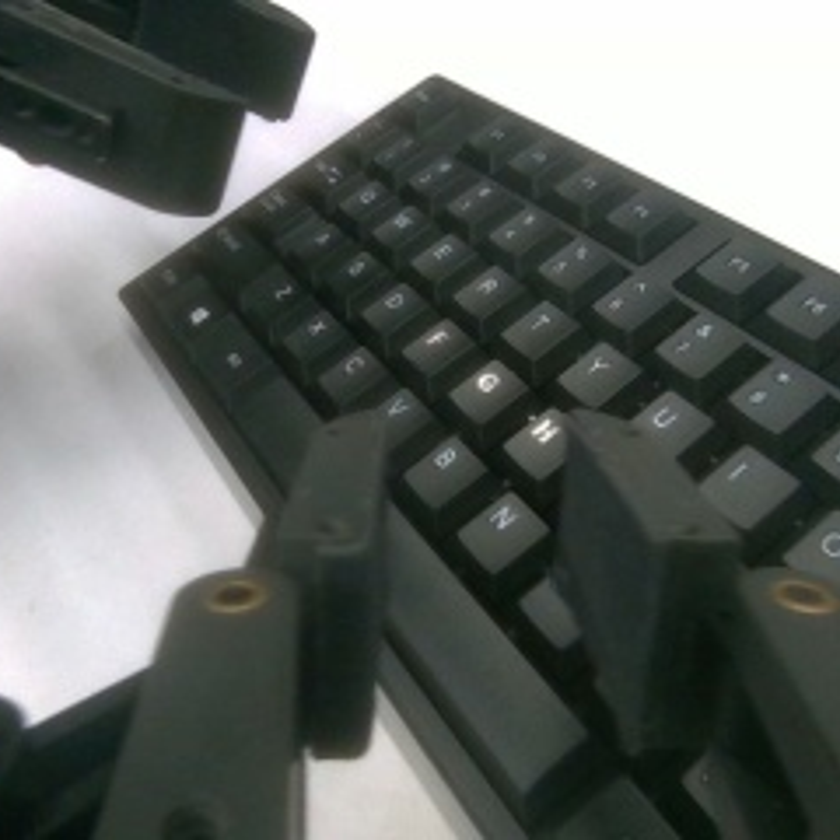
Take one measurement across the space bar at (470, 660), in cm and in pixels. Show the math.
True span ≈ 1.6 cm
Edge pixels: (431, 694), (500, 635)
Span in pixels = √((500 − 431)² + (694 − 635)²) = 91 px
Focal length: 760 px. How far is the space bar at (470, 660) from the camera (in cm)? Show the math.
Distance from the camera = focal length × true span ÷ span in pixels = 760 × 1.6 ÷ 91 = 13.4 cm
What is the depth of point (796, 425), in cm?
14.1
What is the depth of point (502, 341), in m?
0.173
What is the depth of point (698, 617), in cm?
7.4
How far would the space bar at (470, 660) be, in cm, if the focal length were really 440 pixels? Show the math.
Distance from the camera = focal length × true span ÷ span in pixels = 440 × 1.6 ÷ 91 = 7.7 cm
